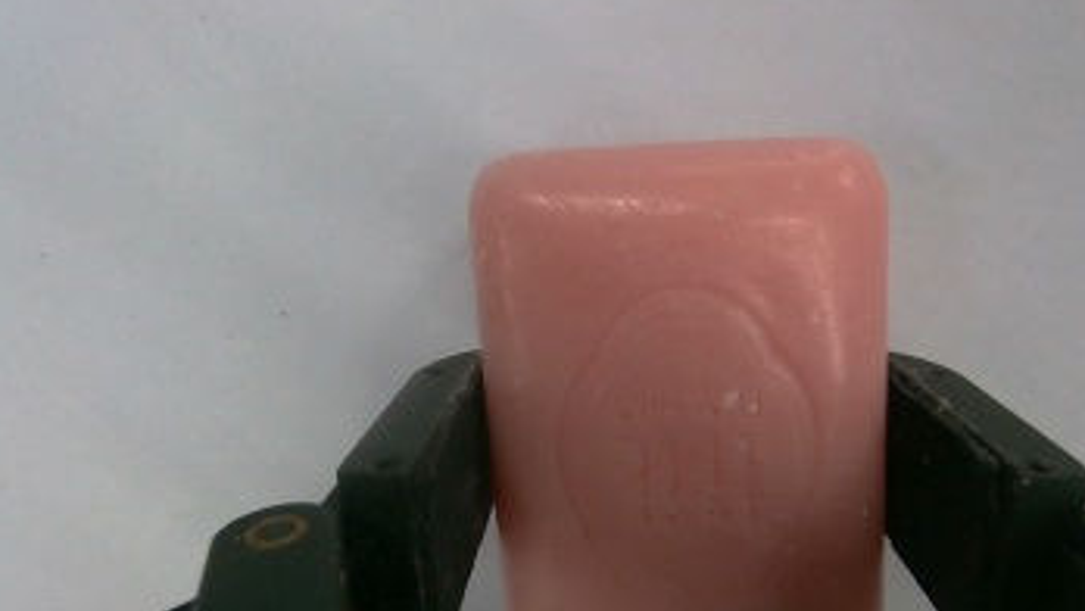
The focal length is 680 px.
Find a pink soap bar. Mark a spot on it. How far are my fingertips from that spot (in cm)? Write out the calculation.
Where the fingertips would meet: pixel (679, 403), depth ≈ 11.2 cm
Pink soap bar: pixel (678, 260), depth ≈ 7.3 cm
Ahead = object depth − fingertip depth = 7.3 − 11.2 = -3.9 cm
Right of the fingertips ≈ -0.3 cm
Down from the fingertips ≈ -1.8 cm
Distance = √(ahead² + right² + down²) = √((-3.9)² + (-0.3)² + (-1.8)²) = 4.3 cm
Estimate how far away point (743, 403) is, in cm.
7.5
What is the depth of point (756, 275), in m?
0.07
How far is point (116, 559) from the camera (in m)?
0.12
